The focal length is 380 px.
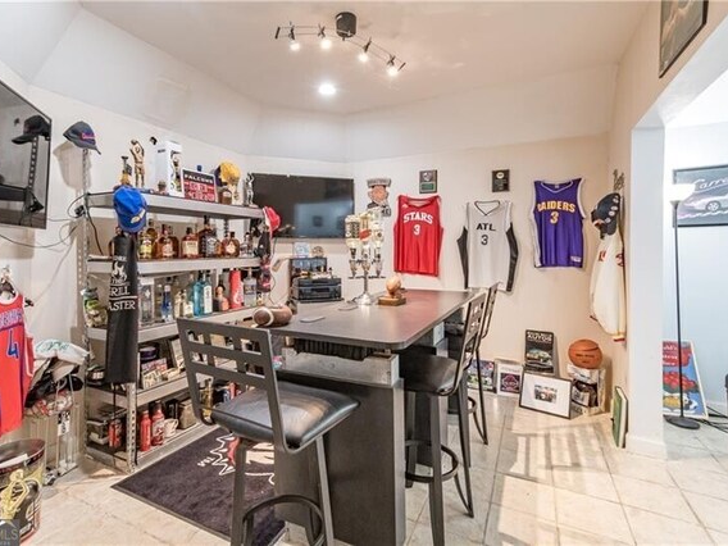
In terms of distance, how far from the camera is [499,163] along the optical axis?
386 cm

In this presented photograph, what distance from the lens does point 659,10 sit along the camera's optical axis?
2.19 metres

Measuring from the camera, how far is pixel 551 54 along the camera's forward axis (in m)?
3.06

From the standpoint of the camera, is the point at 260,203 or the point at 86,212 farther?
the point at 260,203

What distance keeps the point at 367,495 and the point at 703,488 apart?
6.74 ft

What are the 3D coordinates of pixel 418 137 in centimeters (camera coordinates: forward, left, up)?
(414, -59, 148)

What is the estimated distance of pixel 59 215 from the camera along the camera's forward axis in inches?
93.0

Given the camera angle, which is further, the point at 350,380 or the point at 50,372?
the point at 50,372

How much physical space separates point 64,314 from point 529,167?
13.2 feet

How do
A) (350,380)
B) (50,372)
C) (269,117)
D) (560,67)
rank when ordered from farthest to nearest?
(269,117)
(560,67)
(50,372)
(350,380)

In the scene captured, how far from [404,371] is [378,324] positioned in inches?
11.8

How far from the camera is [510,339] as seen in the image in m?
3.86

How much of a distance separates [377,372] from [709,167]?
336 cm

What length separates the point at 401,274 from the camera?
441 centimetres

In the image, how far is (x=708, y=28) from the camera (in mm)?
1575

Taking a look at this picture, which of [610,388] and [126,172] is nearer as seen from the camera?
[126,172]

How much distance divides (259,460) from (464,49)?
335 centimetres

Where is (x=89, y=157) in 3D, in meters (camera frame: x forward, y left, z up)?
(2.51, 1.89, 0.80)

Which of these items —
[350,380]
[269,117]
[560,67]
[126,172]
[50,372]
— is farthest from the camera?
[269,117]

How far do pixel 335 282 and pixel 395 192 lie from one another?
124 cm

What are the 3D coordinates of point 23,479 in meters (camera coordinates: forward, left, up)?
(1.75, 1.64, -0.99)

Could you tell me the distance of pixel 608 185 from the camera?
3.45 meters

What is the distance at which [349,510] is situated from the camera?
164 cm
